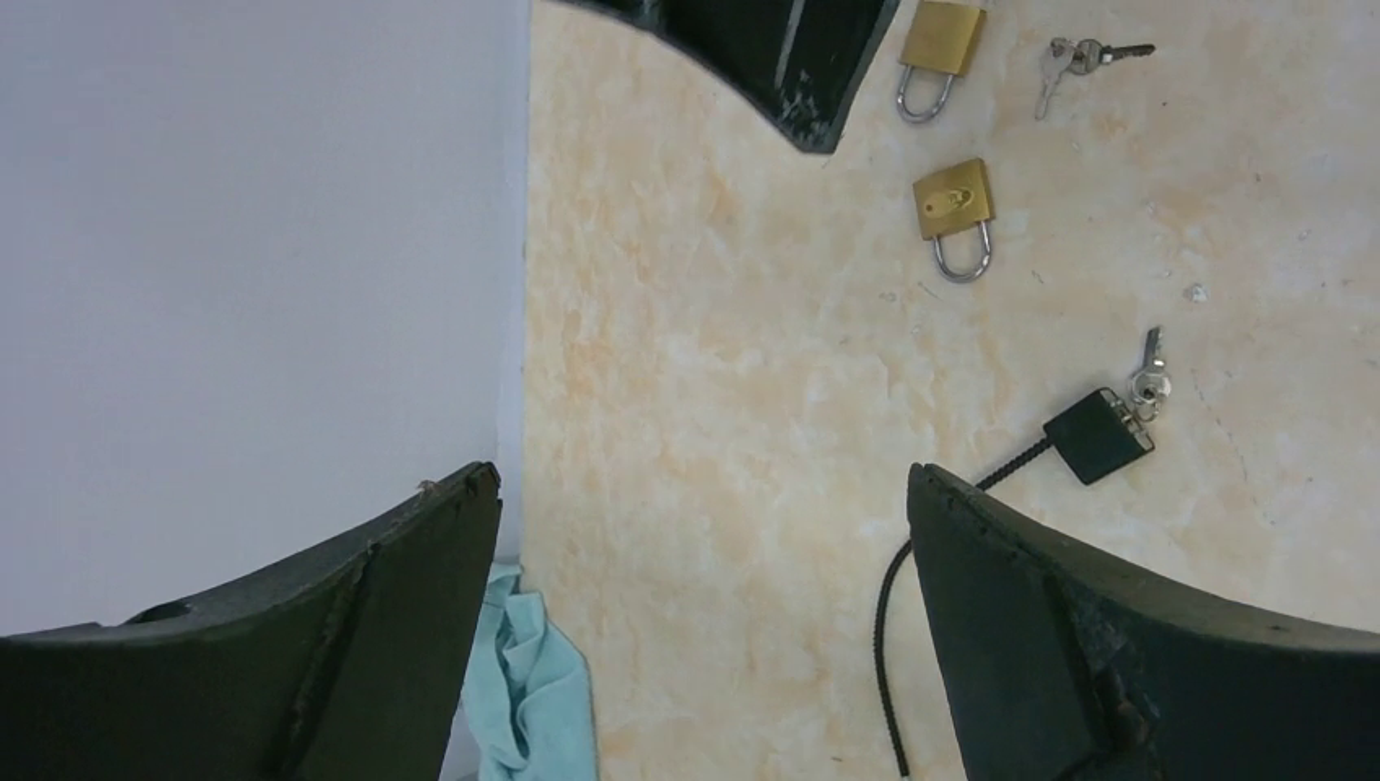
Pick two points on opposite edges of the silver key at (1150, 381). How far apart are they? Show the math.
Physical span: about 3.9 cm
Edge pixels: (1150, 331), (1150, 420)
Apparent span = 420 - 331 = 89 px
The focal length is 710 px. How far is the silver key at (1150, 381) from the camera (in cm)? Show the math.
Depth = focal length * physical span / apparent span = 710 * 3.9 / 89 = 31.1 cm
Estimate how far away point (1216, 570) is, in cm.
29.4
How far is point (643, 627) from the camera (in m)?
0.574
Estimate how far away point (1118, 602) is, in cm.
7.7
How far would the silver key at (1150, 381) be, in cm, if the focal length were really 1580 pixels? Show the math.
Depth = focal length * physical span / apparent span = 1580 * 3.9 / 89 = 69.2 cm
